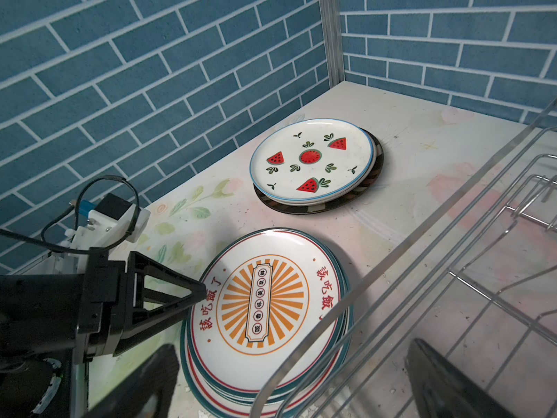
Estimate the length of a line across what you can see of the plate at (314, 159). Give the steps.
Real size ~ 20.8 cm
Opposite edges: (252, 178), (373, 142)
Size in pixels = sqrt((373 - 252)**2 + (178 - 142)**2) = 126 px
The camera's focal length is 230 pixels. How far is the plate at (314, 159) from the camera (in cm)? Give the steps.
Distance from the camera = focal length * real size / size in pixels = 230 * 20.8 / 126 = 38.0 cm
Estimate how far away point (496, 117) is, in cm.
42.8
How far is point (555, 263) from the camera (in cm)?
24.5
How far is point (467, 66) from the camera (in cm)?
42.2
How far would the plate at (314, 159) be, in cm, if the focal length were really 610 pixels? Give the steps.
Distance from the camera = focal length * real size / size in pixels = 610 * 20.8 / 126 = 100.7 cm
